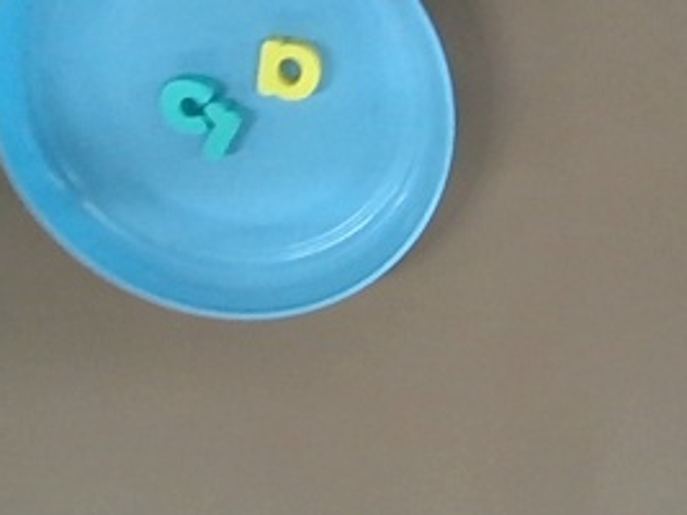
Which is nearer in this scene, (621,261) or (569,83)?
(569,83)

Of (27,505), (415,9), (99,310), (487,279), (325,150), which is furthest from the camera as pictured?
(27,505)

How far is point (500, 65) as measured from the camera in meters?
0.40

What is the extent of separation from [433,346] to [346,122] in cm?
12.4

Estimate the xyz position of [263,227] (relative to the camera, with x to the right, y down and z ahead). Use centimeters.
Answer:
(-3.6, -1.4, 45.3)

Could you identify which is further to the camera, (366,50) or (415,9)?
(366,50)

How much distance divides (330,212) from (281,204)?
0.074ft

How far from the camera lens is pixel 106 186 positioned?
0.45 metres

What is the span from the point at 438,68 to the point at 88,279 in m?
0.21

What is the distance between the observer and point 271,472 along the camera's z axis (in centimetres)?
54.1

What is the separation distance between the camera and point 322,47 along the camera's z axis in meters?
0.40

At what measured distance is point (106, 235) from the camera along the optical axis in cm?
45.5

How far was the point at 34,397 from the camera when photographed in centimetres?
53.9

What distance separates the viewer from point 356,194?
434 millimetres

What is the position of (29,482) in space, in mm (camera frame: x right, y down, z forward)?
(-176, 126, 573)

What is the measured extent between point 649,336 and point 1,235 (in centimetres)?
31.1

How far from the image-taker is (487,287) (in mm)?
459

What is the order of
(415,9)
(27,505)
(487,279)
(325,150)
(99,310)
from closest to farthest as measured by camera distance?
1. (415,9)
2. (325,150)
3. (487,279)
4. (99,310)
5. (27,505)

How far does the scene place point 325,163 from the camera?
1.414 ft

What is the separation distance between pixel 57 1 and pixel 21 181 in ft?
0.27

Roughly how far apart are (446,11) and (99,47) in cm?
14.6

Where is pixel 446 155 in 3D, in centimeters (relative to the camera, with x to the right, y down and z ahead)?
(4.1, -4.1, 39.8)

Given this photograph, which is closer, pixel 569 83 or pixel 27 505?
pixel 569 83
